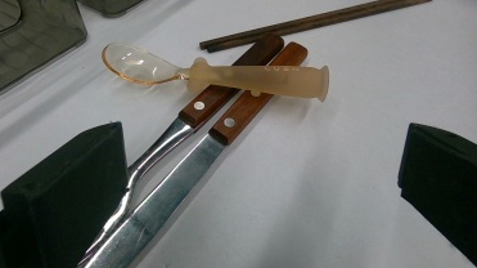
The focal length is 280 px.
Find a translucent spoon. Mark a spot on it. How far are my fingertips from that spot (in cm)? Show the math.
Where the fingertips would meet: pixel (263, 129), depth ≈ 11.2 cm
Translucent spoon: pixel (295, 81), depth ≈ 15.4 cm
Ahead = object depth - fingertip depth = 15.4 - 11.2 = 4.2 cm
Right of the fingertips ≈ 2.2 cm
Down from the fingertips ≈ -2.4 cm
Total distance = √(ahead² + right² + down²) = √(4.2² + 2.2² + (-2.4)²) = 5.3 cm
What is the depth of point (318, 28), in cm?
23.1
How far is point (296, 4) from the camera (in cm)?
25.4
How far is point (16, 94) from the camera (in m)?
0.161
